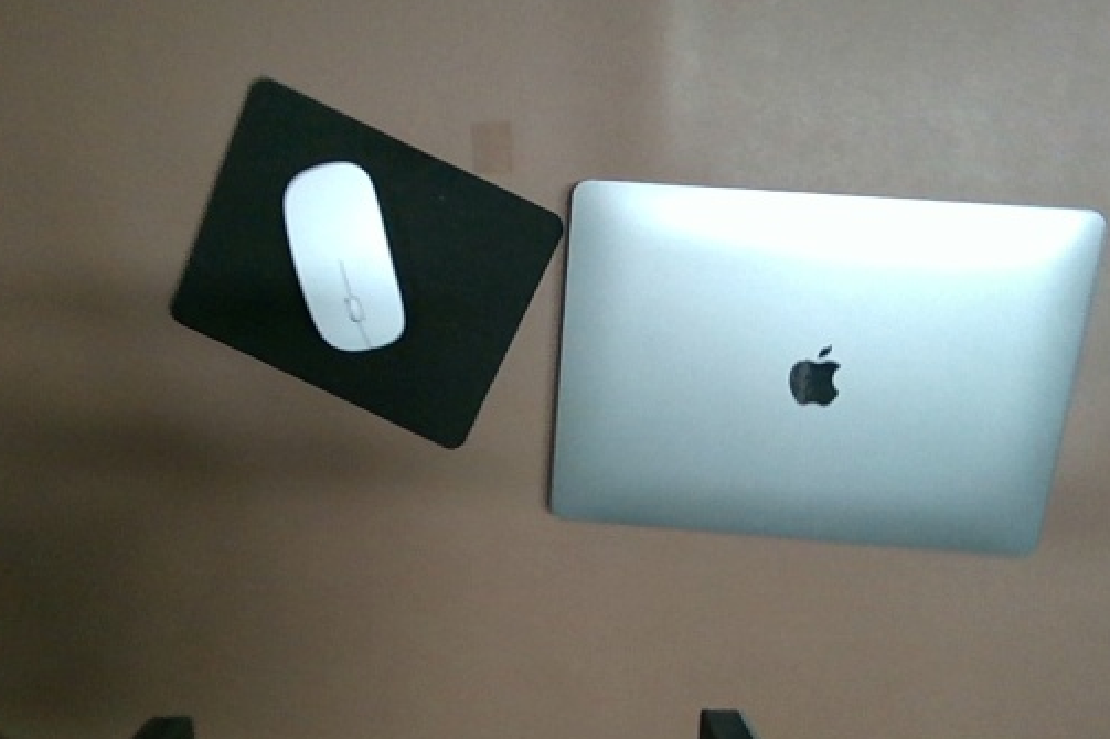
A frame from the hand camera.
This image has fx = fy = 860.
Query: teleop here, will the silver laptop at pixel (x=795, y=365) fit between the pads at 100 millimetres open?
Result: No
Query: Give the depth of the silver laptop at pixel (x=795, y=365) relative to the camera. Tell me briefly.
Result: Depth: 511 millimetres.
Query: how long is the silver laptop at pixel (x=795, y=365)
Answer in a sentence.
Result: My estimate is 300 millimetres.
